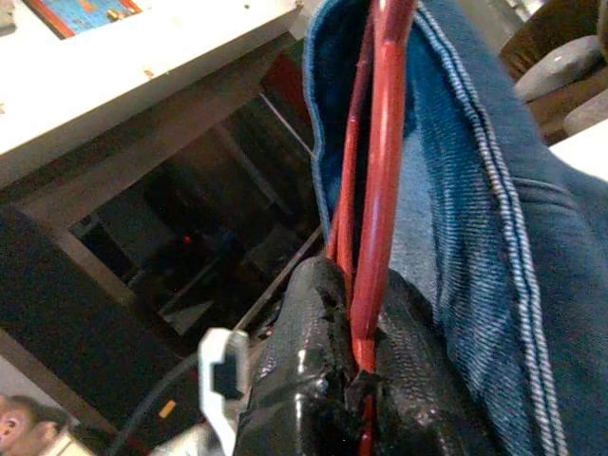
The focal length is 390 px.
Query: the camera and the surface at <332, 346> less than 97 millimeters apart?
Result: Yep.
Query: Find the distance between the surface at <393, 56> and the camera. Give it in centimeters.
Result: 6.1 centimeters.
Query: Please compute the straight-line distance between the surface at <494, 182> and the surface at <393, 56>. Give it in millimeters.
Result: 32 millimeters.
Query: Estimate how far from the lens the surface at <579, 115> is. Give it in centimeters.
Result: 93.6 centimeters.
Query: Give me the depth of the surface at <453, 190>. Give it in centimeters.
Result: 8.2 centimeters.
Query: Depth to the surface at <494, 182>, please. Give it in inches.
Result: 2.9 inches.
